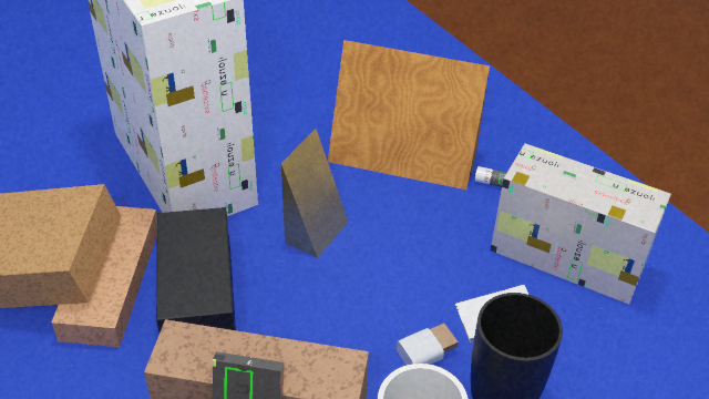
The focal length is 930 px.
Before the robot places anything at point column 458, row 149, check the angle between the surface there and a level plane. 63°
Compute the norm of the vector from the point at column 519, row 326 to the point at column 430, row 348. 71 millimeters
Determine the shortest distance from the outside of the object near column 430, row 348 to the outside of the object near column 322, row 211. 115 millimeters
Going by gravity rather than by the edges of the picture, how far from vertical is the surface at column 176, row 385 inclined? 0°
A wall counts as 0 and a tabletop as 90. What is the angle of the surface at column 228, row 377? 17°
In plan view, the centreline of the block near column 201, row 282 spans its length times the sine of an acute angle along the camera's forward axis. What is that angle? 82°
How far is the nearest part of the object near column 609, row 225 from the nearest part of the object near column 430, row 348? 101 millimeters
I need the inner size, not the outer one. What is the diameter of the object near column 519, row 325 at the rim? 55 millimeters
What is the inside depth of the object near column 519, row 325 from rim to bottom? 74 millimeters
